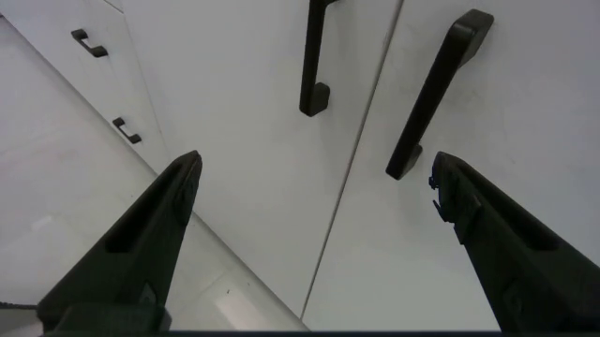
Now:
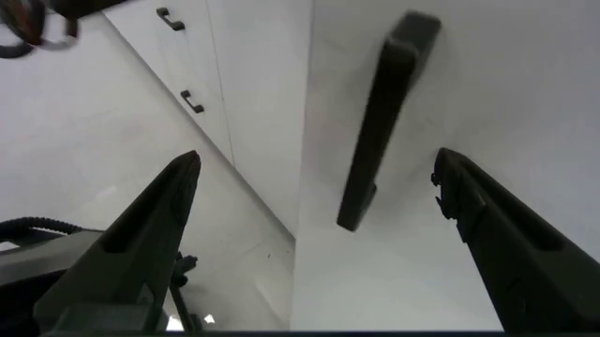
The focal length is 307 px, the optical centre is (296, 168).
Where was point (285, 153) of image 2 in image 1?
[234, 192]
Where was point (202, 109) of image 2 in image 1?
[139, 138]
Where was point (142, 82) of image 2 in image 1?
[67, 107]
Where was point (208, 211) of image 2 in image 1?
hidden
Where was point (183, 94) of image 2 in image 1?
[115, 122]
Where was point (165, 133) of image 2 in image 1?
[100, 164]
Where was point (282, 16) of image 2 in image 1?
[213, 56]
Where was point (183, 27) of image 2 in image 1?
[105, 53]
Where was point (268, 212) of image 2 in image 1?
[224, 243]
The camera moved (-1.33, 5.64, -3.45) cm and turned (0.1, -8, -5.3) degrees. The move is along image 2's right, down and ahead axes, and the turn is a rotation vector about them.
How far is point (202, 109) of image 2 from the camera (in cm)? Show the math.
Match in image 1: (139, 138)
Lens distortion: small
Corrected for the turn = (139, 138) rotated by (-0.1, 8, 5.3) degrees = (193, 129)
Disparity in y = 129 − 109 = 20 px
Pixels from centre = 129 − 168 = -39 px
Depth = (focal length × move down − pixels from centre × move ahead) ÷ disparity = (307 × 5.64 − (-39) × (-3.45)) ÷ 20 = (1731.48 − 134.55) ÷ 20 = 1596.93 ÷ 20 = 79.8 cm
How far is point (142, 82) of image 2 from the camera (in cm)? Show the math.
Match in image 1: (67, 107)
Lens distortion: small
Corrected for the turn = (67, 107) rotated by (-0.1, 8, 5.3) degrees = (134, 95)
Disparity in y = 95 − 82 = 13 px
Pixels from centre = 95 − 168 = -73 px
Depth = (focal length × move down − pixels from centre × move ahead) ÷ disparity = (307 × 5.64 − (-73) × (-3.45)) ÷ 13 = (1731.48 − 251.85) ÷ 13 = 1479.63 ÷ 13 = 113.8 cm
